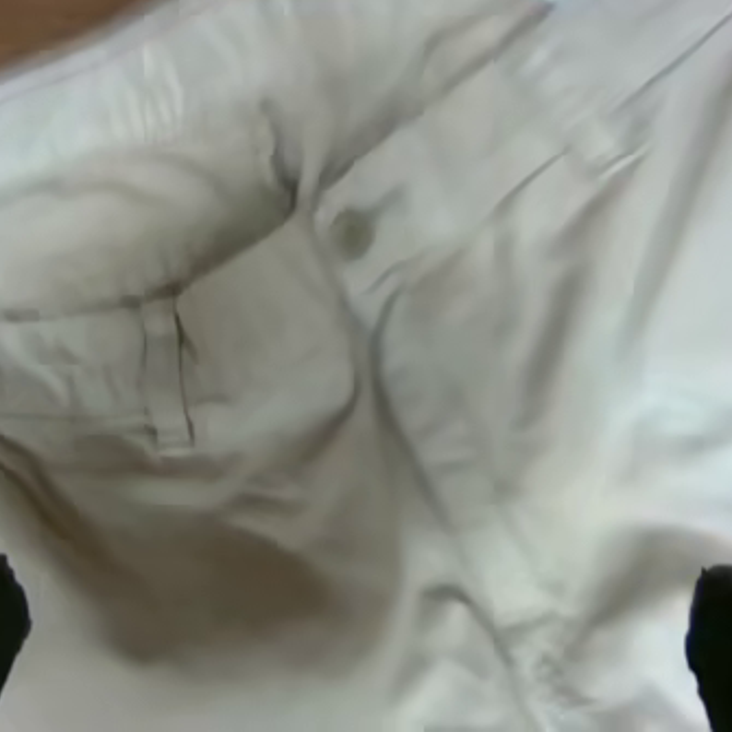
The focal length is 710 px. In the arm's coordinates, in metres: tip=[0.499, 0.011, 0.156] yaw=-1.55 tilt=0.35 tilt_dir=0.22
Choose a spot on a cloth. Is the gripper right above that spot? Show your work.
Cloth: pixel (405, 307)
Where the gripper would land: (387, 381)
Gap right in the picture ~ 0.006 m
Gap up in the picture ~ 0.027 m
Picture right, in the arm's axes = (cos(yaw), sin(yaw)) = (cos(-1.55), sin(-1.55)) = (0.021, -1.000)
Picture up, in the arm's axes = (-sin(yaw), cos(yaw)) = (1.000, 0.021)
Move = gap right * picture right + gap up * picture up = 0.006 * (0.021, -1.000) + 0.027 * (1.000, 0.021) = (0.027, -0.005) m
New position = tip + move = (0.499, 0.011) + (0.027, -0.005) = (0.526, 0.006) m
Distance to move = sqrt(0.027**2 + (-0.005)**2) = 0.027 m
Lined up (within 0.02 m)? 0.027 >= 0.02, so no
